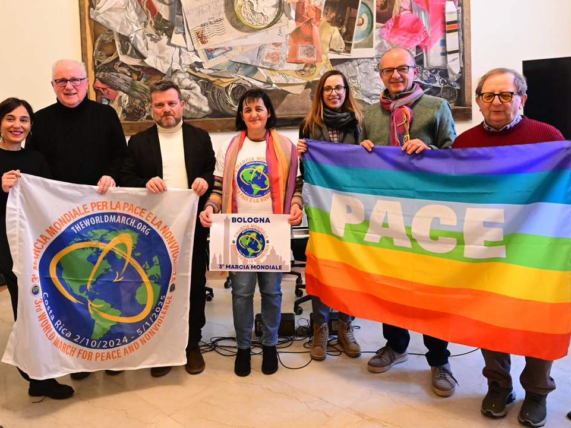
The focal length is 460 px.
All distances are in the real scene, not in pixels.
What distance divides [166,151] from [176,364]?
3.66 ft

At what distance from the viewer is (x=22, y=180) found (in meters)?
2.02

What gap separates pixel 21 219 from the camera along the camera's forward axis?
6.61 feet

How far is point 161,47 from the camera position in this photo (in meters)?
4.36

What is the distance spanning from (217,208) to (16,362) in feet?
3.91

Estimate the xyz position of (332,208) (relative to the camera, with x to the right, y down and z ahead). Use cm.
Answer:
(24, -3, 242)

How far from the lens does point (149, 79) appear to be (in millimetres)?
4409

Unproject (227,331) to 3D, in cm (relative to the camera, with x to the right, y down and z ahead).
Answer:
(-40, 80, 309)

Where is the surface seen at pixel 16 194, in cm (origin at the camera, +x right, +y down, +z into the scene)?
(-123, -9, 201)

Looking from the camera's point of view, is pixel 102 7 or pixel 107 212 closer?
pixel 107 212

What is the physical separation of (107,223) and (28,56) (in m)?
3.28

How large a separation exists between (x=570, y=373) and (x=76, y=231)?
2.63 meters

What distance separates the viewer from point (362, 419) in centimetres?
206

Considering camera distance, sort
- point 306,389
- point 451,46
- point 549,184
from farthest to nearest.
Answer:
point 451,46, point 306,389, point 549,184

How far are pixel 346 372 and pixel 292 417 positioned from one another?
0.53 m

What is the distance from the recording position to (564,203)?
1.91 meters

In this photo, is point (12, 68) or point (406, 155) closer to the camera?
point (406, 155)

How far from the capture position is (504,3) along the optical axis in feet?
13.8

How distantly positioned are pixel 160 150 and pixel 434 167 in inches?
53.9

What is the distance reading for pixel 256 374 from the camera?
2478mm

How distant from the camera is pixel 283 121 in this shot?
4.39 m

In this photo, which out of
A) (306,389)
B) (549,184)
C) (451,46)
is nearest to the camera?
(549,184)

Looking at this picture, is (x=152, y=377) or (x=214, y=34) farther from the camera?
(x=214, y=34)
